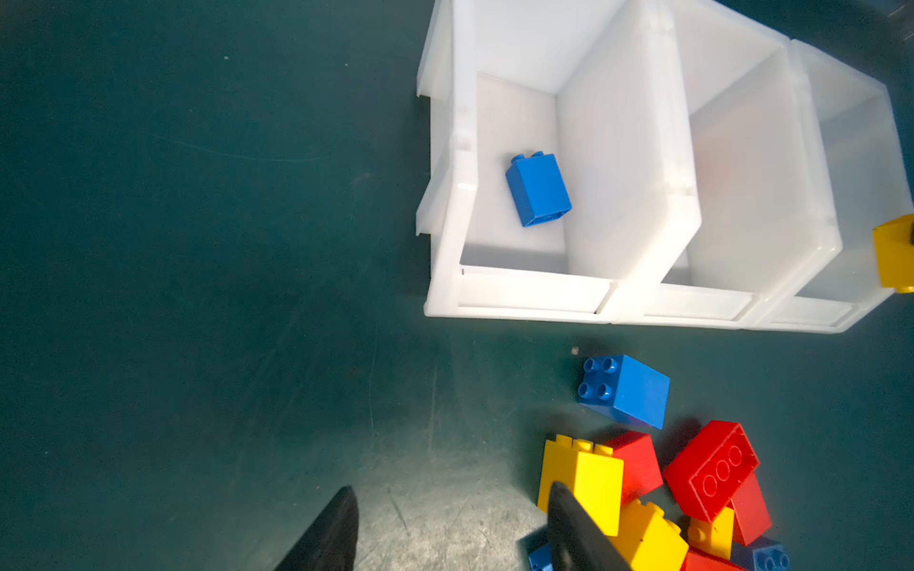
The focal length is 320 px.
In a mirrored, selfie-style preview of this shot, which way from the red lego located at column 706, row 474 is the chunky blue plastic brick located at column 534, row 177: right or left?
A: left B: right
B

A point one quarter of the way from the red lego located at column 706, row 474 toward the chunky blue plastic brick located at column 534, row 177 lies on which side of the red lego located at column 706, row 474, left or right?
A: left B: right
A

If the goal is to get the narrow blue lego located at column 623, row 389 nearer the photo's vertical midline, should I tap its left or right side?
A: right B: left
A

